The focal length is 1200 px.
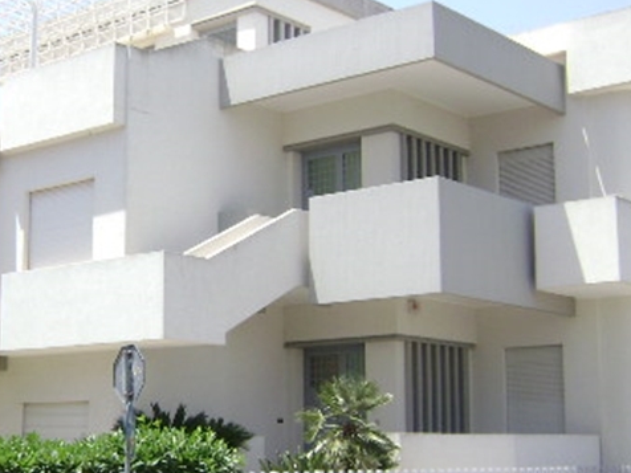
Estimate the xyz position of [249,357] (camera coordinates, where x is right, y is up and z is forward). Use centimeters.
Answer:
(-120, -221, 2198)

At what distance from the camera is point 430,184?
1937cm

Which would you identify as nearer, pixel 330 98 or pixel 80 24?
pixel 330 98

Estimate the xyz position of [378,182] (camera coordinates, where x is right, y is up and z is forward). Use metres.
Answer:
(1.13, 0.98, 21.81)

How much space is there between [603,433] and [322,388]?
6277 millimetres

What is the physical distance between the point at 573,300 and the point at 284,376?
5.57m

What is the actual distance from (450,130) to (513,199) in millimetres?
2498

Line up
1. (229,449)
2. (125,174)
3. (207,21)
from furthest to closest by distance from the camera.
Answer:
(207,21) → (125,174) → (229,449)

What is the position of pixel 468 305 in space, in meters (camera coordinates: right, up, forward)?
(2.83, -1.28, 22.47)

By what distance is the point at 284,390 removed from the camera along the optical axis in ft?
74.1

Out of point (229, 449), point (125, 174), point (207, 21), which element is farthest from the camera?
point (207, 21)

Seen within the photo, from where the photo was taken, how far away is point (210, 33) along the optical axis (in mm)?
25816

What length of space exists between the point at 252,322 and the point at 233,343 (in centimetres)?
63

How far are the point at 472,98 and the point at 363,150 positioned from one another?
2.33m

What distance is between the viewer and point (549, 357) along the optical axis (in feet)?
75.3

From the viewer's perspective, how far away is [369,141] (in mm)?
22132

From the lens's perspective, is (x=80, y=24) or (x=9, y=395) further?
(x=80, y=24)

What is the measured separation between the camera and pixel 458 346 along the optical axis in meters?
22.9

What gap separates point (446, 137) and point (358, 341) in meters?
4.49

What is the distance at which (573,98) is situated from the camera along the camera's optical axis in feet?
75.6

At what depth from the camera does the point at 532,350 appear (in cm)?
2311

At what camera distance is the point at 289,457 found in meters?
18.1

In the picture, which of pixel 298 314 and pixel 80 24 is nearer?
pixel 298 314
